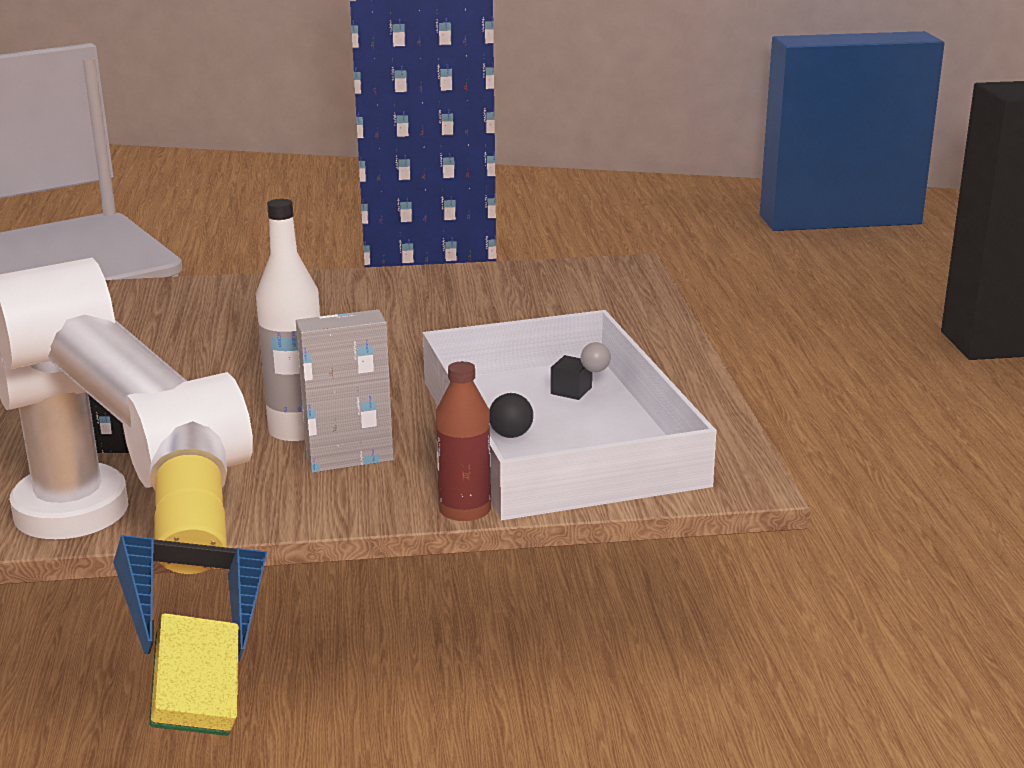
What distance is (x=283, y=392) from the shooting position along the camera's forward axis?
1.759 m

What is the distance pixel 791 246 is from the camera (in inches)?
173.18

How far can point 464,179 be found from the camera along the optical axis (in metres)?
3.523

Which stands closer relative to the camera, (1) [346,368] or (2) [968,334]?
(1) [346,368]

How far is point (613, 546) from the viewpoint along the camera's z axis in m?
2.840

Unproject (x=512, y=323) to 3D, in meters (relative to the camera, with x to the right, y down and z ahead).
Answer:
(0.001, -0.082, 1.934)

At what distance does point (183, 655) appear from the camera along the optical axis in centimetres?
120.9

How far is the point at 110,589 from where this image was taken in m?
2.715

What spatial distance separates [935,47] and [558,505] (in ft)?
10.465

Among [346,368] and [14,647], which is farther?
[14,647]

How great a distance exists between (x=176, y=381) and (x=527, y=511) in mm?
425

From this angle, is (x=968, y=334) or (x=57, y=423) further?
(x=968, y=334)

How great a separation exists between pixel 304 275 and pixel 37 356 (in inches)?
14.96

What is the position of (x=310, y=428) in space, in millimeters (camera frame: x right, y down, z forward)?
(-239, 53, 1687)

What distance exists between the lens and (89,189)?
4971 millimetres

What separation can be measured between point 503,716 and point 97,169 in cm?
165.2

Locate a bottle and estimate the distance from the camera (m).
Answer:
(278, 323), 1.719 m

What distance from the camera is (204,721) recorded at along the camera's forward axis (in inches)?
46.38
